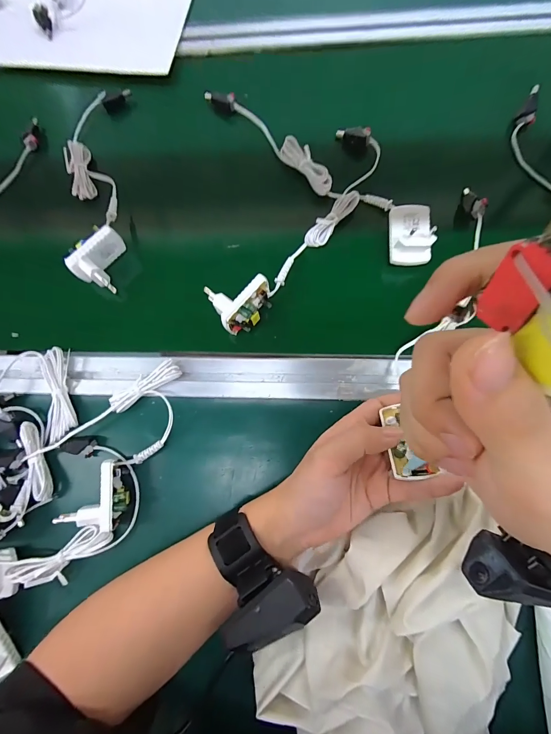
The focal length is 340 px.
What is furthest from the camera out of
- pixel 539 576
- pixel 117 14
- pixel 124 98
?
pixel 117 14

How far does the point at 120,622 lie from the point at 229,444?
15.8cm

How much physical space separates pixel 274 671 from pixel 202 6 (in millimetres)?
763

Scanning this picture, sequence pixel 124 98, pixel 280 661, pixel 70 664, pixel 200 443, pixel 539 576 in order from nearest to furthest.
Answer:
pixel 539 576 < pixel 70 664 < pixel 280 661 < pixel 200 443 < pixel 124 98

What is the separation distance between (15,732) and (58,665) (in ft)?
0.12

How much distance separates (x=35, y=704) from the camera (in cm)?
21.3

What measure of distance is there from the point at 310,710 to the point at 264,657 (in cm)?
4.7

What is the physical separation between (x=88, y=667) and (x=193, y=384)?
0.729ft

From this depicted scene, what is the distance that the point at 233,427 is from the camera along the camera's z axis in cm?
33.7

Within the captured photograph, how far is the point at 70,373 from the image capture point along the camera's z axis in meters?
0.35

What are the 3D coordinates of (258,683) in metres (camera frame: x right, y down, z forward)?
(-0.013, 0.247, 0.263)

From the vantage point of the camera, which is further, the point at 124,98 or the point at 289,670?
the point at 124,98

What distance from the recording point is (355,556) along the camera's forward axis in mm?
265

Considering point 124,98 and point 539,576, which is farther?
point 124,98

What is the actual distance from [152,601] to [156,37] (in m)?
0.71

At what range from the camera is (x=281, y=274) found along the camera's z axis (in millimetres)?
351

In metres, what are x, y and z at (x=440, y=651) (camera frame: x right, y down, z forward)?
(0.123, 0.212, 0.251)

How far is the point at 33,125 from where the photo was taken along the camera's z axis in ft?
1.40

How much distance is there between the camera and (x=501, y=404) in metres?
0.10

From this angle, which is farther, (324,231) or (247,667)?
(324,231)

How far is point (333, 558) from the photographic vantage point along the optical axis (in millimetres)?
278

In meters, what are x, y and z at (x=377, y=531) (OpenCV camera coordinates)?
(0.082, 0.132, 0.271)

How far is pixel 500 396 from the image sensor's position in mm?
96
